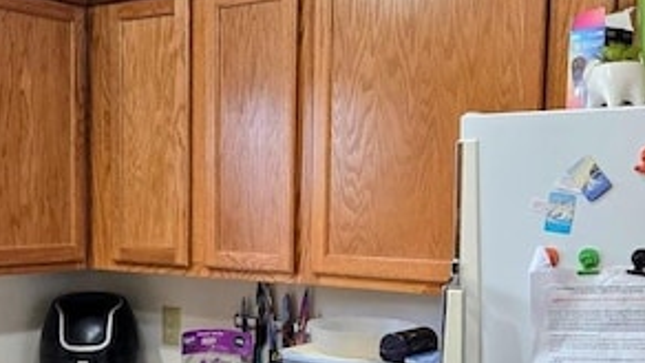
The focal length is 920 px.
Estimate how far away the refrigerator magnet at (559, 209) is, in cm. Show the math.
Endpoints: (559, 189), (559, 235)
Actual size ≈ 6.7 cm
Size in the image = 235 − 189 = 46 px
Depth = focal length × actual size / size in the image = 920 × 6.7 / 46 = 134.0 cm
